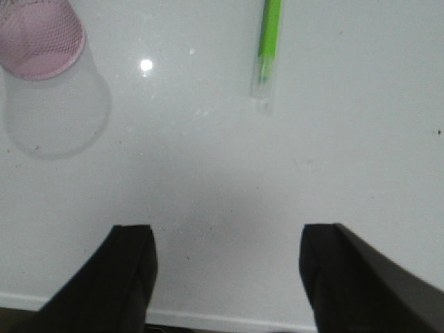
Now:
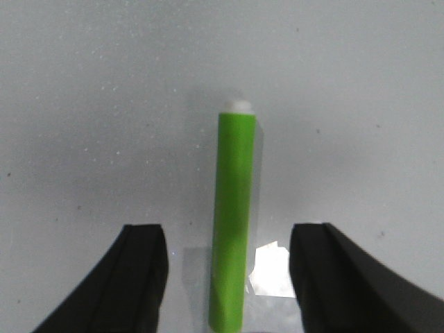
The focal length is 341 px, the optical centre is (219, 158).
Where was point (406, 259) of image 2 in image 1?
[351, 48]
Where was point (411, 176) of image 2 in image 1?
[351, 14]
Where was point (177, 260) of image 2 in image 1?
[239, 41]
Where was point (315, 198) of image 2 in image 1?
[307, 20]
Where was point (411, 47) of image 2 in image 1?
out of view
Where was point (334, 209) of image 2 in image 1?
[316, 25]
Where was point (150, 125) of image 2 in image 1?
out of view
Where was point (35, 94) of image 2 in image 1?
out of view
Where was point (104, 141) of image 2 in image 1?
out of view
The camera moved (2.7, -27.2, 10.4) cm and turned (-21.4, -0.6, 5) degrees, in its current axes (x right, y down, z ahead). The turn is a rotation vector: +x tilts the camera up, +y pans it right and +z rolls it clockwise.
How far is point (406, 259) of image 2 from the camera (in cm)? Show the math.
Match in image 1: (351, 48)
Lens distortion: small
Without the rotation = (351, 48) rotated by (21.4, 0.6, -5) degrees = (368, -137)
Parallax in y = -137 - 259 = -396 px
Pixels from centre = -137 - 158 = -295 px
Depth = (focal length × move down - pixels from centre × move ahead) / parallax = (341 × (-27.2) - (-295) × 10.4) / (-396) = (-9275.2 - (-3068)) / (-396) = -6207.2 / (-396) = 15.7 cm
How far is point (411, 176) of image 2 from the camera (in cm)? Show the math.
Match in image 1: (351, 14)
Lens distortion: small
Without the rotation = (351, 14) rotated by (21.4, 0.6, -5) degrees = (371, -193)
Parallax in y = -193 - 176 = -369 px
Pixels from centre = -193 - 158 = -351 px
Depth = (focal length × move down - pixels from centre × move ahead) / parallax = (341 × (-27.2) - (-351) × 10.4) / (-369) = (-9275.2 - (-3650.4)) / (-369) = -5624.8 / (-369) = 15.2 cm
